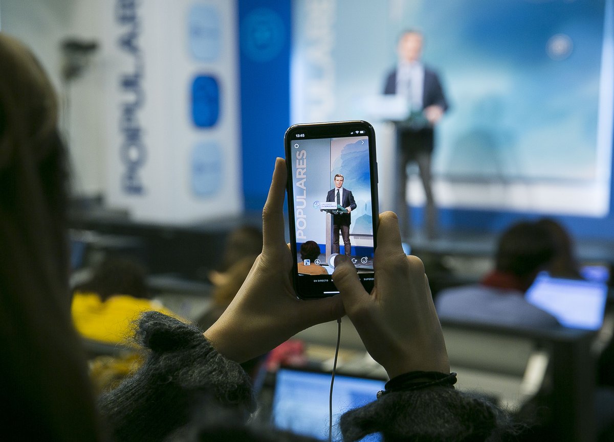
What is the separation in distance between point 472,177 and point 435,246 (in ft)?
3.64

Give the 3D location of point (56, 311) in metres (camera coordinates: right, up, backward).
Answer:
(-0.17, -0.06, -0.43)

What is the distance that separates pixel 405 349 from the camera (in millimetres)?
646

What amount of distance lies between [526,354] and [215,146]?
16.7ft

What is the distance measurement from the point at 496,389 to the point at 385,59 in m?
4.89

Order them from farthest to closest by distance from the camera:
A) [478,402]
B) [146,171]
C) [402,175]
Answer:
[146,171]
[402,175]
[478,402]

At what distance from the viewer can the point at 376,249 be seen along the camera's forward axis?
2.19 ft

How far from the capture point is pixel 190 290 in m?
2.61

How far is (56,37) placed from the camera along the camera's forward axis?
21.9ft

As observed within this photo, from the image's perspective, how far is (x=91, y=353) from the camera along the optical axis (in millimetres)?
1824

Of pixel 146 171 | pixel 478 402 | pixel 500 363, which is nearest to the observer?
pixel 478 402

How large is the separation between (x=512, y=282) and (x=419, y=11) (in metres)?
4.05

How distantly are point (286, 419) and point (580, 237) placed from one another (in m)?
5.32

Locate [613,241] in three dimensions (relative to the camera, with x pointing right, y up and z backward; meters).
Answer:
(2.55, -0.17, -5.17)

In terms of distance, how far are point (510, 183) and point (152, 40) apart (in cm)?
359

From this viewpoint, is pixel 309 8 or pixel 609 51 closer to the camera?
pixel 609 51

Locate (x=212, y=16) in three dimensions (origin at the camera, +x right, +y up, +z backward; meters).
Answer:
(-0.95, 2.07, -6.29)

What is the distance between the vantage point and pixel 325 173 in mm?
735

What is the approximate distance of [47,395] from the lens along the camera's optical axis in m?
0.42

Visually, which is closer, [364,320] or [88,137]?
[364,320]

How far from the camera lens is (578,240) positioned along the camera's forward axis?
17.4ft

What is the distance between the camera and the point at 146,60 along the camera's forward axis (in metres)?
5.99

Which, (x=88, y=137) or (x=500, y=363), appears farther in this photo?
(x=88, y=137)
